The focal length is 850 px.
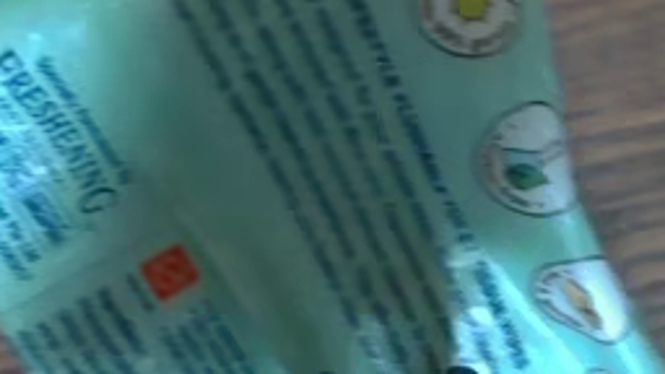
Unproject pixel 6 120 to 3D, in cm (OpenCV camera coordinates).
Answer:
(-3.3, -0.7, 8.6)

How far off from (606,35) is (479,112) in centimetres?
3.4

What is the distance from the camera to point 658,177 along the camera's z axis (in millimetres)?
116

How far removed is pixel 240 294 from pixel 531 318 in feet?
0.110

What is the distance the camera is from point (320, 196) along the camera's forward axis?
0.298 feet

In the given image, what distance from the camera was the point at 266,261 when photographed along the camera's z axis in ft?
0.310

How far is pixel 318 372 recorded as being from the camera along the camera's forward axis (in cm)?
10.0

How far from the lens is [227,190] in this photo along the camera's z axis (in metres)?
0.090

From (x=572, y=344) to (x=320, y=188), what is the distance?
3.6cm

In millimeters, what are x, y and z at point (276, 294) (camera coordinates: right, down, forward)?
(-6, 12, 97)

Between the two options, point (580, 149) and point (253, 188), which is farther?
point (580, 149)

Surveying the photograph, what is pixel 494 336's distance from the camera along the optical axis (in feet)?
0.327

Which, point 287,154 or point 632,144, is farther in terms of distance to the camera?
point 632,144

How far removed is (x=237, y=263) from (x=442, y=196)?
0.078 feet

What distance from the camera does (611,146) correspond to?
11.4cm

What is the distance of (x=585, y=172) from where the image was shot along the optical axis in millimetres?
116

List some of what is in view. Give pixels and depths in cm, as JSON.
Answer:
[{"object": "green wipes packet", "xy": [300, 144], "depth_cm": 8.8}]
